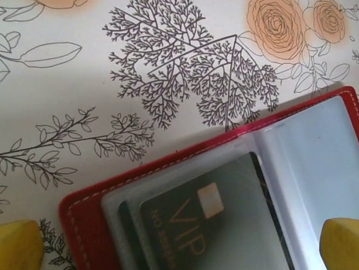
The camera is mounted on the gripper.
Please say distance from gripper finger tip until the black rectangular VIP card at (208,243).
2.3 centimetres

